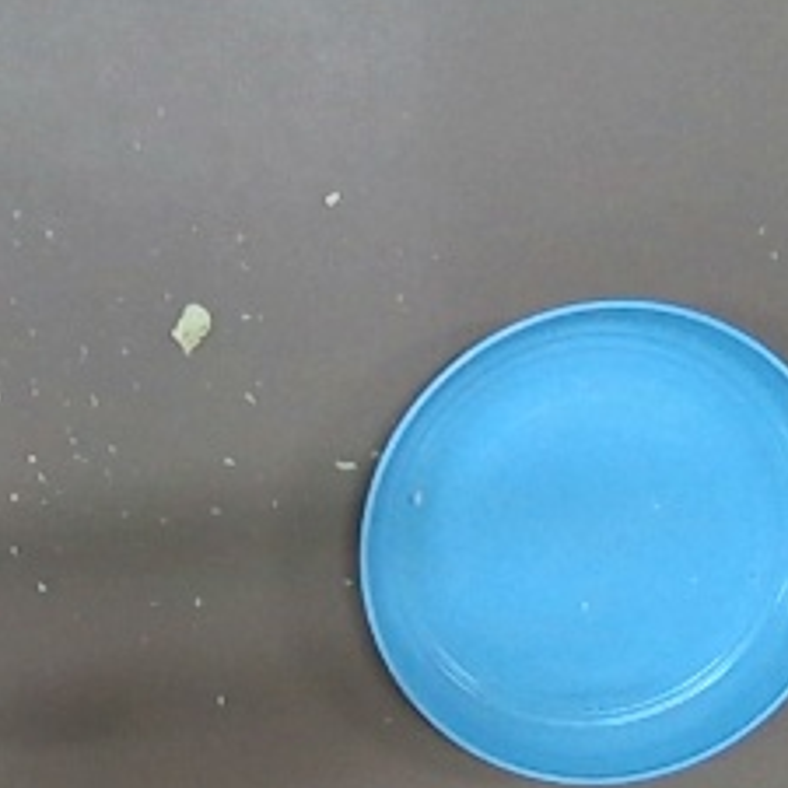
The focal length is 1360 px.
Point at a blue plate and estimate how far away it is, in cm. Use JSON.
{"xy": [607, 516], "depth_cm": 55.8}
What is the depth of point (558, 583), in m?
0.563
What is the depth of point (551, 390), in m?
0.547
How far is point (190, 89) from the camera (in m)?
0.530
